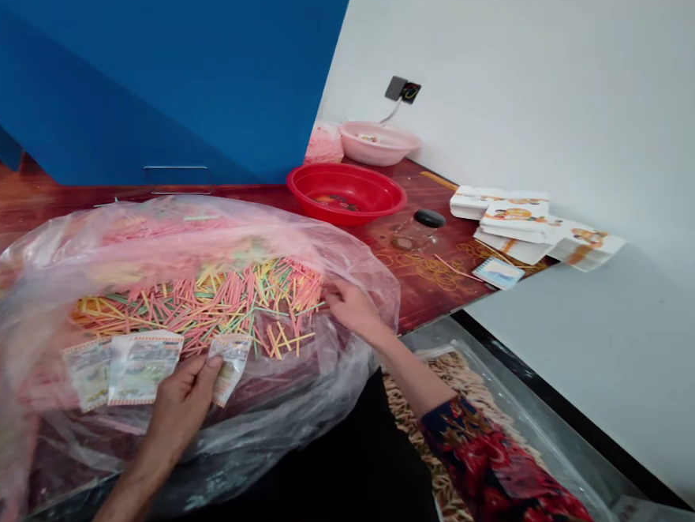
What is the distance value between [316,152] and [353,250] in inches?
20.85

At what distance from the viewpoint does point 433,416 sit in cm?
30.4

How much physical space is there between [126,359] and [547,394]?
1579 mm

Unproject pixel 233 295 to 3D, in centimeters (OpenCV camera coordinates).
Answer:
(-19.8, 8.0, 40.2)

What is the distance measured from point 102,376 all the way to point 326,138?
2.965 feet

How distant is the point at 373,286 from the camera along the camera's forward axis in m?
0.485

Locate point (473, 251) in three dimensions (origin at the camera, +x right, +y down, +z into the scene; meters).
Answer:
(0.323, -0.038, 0.738)

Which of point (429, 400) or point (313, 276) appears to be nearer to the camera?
point (429, 400)

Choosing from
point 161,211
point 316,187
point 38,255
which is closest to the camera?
point 38,255

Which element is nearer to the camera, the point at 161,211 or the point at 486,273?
the point at 161,211

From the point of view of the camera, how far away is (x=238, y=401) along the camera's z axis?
317 mm

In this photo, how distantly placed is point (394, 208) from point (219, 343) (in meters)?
0.538

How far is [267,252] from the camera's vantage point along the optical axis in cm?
43.5

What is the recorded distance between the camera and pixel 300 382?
349mm

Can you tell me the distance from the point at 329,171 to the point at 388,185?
6.79 inches

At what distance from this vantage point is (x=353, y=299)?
0.377 metres

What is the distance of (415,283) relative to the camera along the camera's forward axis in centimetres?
58.3

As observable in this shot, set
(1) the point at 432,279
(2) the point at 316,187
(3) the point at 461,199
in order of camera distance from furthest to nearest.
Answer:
(3) the point at 461,199 > (2) the point at 316,187 > (1) the point at 432,279

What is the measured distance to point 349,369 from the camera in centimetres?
36.9

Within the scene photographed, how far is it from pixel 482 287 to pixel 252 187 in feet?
2.206

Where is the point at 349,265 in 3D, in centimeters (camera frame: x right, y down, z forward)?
(0.0, 0.8, 42.0)

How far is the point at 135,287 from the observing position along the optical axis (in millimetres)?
321

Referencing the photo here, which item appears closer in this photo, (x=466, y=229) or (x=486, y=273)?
(x=486, y=273)
